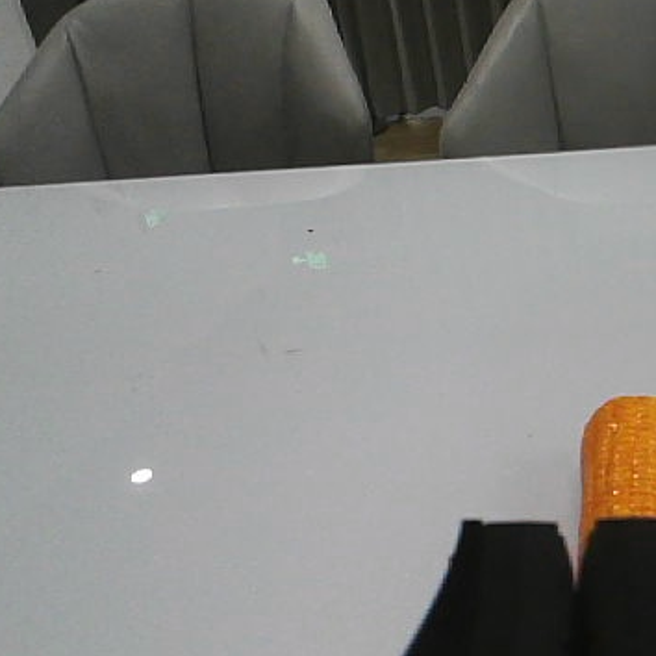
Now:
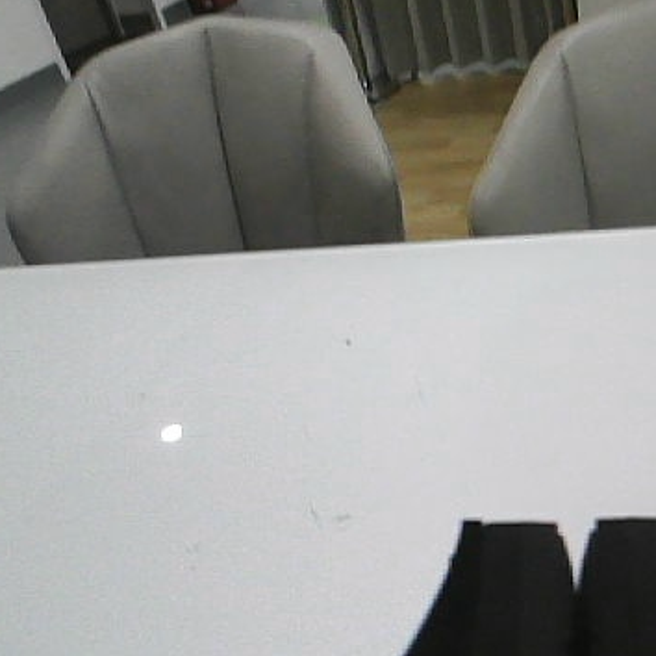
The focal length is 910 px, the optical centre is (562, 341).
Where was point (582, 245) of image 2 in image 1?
[551, 156]
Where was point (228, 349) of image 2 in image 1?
[188, 231]
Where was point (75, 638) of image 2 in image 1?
[3, 431]
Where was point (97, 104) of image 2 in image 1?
[75, 47]
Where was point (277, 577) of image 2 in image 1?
[219, 383]
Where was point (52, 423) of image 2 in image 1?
[2, 283]
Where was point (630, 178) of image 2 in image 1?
[602, 116]
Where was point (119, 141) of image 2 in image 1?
[96, 85]
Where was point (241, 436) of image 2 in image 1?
[194, 288]
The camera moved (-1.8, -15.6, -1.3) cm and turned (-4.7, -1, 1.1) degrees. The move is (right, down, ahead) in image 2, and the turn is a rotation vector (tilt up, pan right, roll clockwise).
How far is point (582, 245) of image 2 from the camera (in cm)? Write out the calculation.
Match in image 1: (551, 156)
Lens distortion: small
With the camera's turn undone = (551, 156) rotated by (4.7, 1, -1.1) degrees = (562, 77)
Parallax in y = 77 - 245 = -168 px
Pixels from centre = 77 - 341 = -264 px
Depth = (focal length · move down - pixels from centre · move ahead) / parallax = (910 · (-15.6) - (-264) · (-1.3)) / (-168) = (-14196 - 343.2) / (-168) = -14539.2 / (-168) = 86.5 cm
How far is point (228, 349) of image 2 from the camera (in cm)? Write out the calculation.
Match in image 1: (188, 231)
Lens distortion: small
With the camera's turn undone = (188, 231) rotated by (4.7, 1, -1.1) degrees = (199, 163)
Parallax in y = 163 - 349 = -186 px
Pixels from centre = 163 - 341 = -178 px
Depth = (focal length · move down - pixels from centre · move ahead) / parallax = (910 · (-15.6) - (-178) · (-1.3)) / (-186) = (-14196 - 231.4) / (-186) = -14427.4 / (-186) = 77.6 cm
